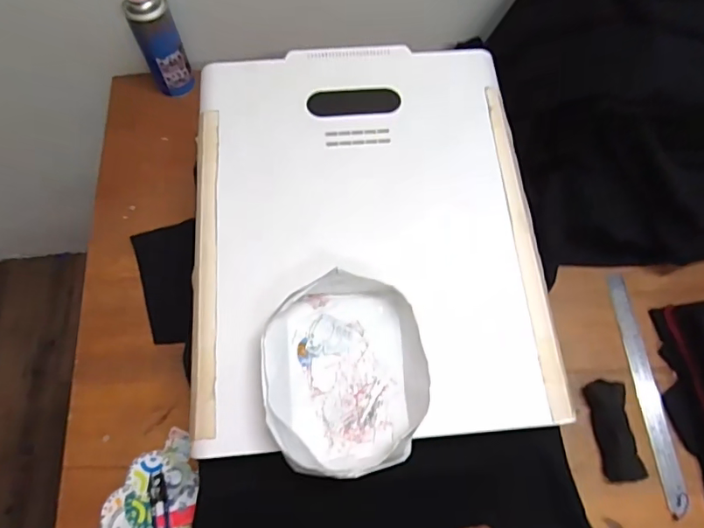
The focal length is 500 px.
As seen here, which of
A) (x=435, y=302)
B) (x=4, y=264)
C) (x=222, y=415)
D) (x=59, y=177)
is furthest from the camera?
(x=59, y=177)

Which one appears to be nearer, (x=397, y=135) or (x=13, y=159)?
(x=397, y=135)

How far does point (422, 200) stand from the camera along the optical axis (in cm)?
61.6

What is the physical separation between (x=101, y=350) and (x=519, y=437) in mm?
568

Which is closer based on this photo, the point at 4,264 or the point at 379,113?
the point at 379,113

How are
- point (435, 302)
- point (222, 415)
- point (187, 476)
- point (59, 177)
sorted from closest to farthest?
point (222, 415) < point (435, 302) < point (187, 476) < point (59, 177)

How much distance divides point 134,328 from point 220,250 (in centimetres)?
22.9

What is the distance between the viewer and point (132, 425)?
66.7 cm

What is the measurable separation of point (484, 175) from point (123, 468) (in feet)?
1.934

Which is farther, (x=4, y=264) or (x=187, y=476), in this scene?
(x=4, y=264)

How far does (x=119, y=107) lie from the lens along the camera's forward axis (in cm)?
87.9

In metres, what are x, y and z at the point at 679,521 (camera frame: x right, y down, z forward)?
(0.413, 0.324, 0.623)

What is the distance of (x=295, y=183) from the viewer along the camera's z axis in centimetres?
62.0

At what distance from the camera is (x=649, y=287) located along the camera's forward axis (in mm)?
747

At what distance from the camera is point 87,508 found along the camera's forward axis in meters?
0.624

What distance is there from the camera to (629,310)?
0.734 m

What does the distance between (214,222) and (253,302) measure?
113mm

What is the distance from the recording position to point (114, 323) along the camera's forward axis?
2.353 feet

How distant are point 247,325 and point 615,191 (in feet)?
1.717

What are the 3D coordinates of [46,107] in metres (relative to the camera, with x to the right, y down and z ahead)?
(-1.051, -0.538, 1.752)

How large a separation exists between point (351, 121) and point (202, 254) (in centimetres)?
25.5

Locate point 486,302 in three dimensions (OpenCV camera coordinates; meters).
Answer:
(0.155, 0.044, 0.575)

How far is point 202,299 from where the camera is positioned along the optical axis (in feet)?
1.865
